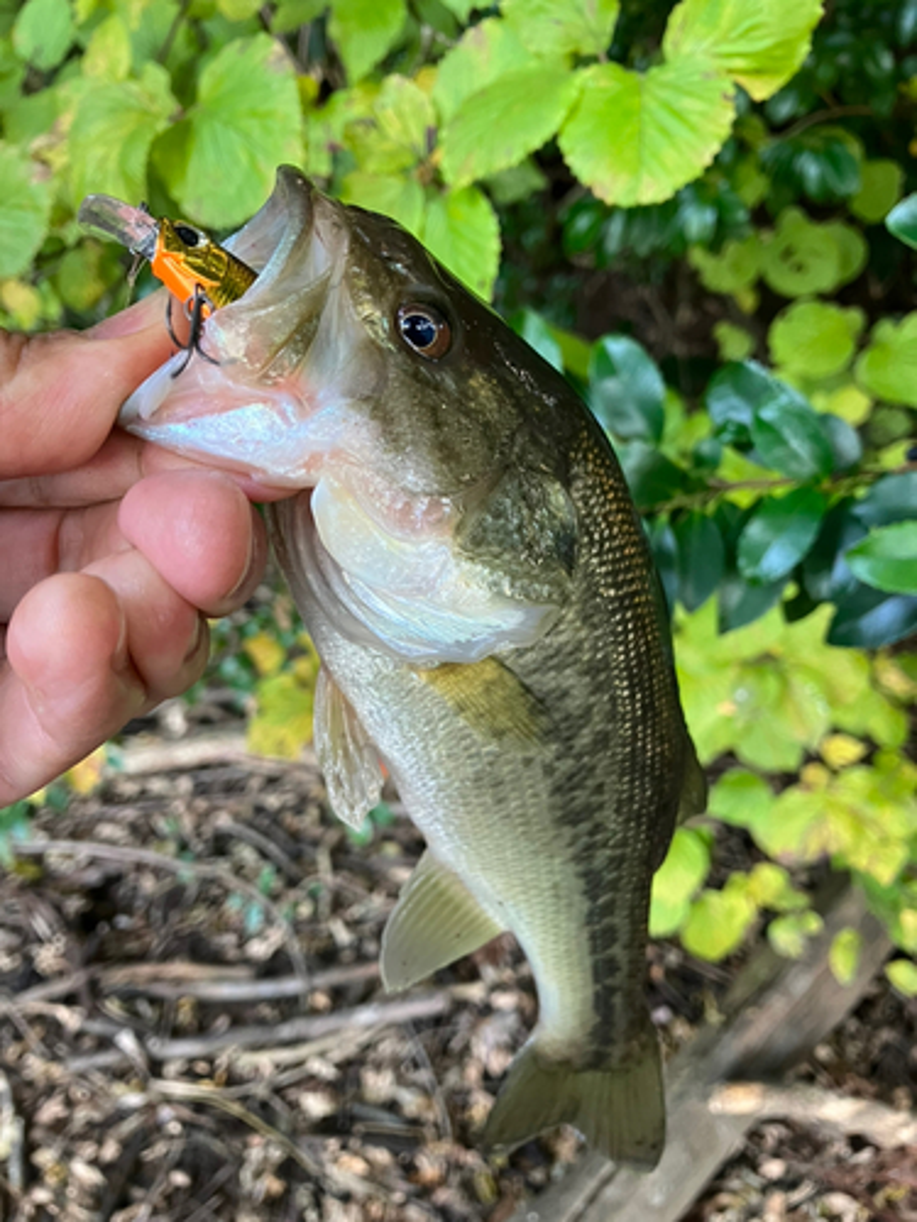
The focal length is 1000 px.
Q1. Camera distance of the fishing lure located at <174, 262> (centimetres)?
A1. I'd say 20cm.

Q2. Between the green leaf located at <235, 133> and the fishing lure located at <174, 262>, what's the distance (centimetres)?
A2. The distance is about 12cm.

Q3. What's the z-distance of the green leaf located at <235, 133> from the camera (centimetres)?
A3. 29cm or so.

